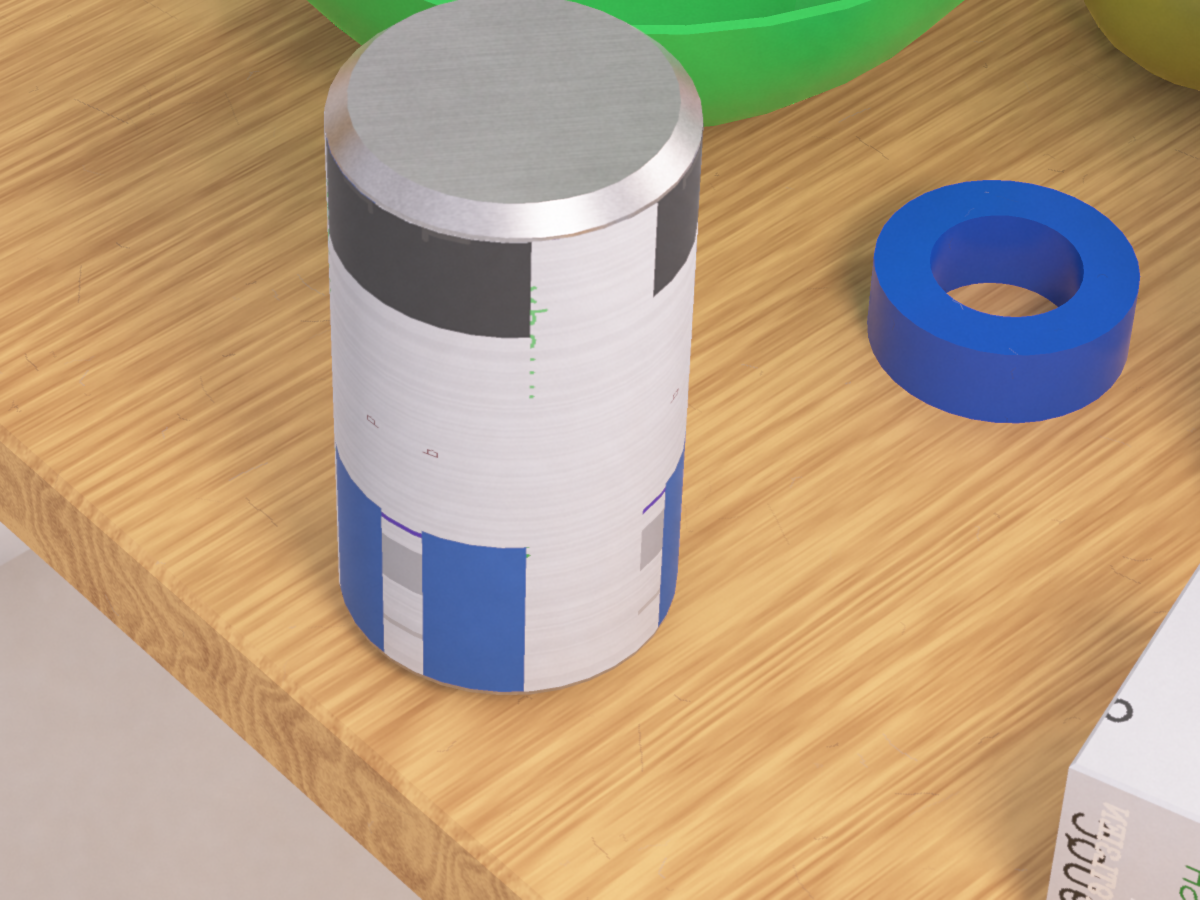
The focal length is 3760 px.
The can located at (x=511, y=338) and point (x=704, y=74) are 5.6 inches apart.
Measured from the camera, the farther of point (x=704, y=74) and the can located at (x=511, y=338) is point (x=704, y=74).
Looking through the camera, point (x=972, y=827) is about 27.4 inches away.
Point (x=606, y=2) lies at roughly 34.1 inches from the camera.
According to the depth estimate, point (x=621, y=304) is 25.6 inches from the camera.
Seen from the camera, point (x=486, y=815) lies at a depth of 27.3 inches.
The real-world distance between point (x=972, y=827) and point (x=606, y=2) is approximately 9.9 inches.
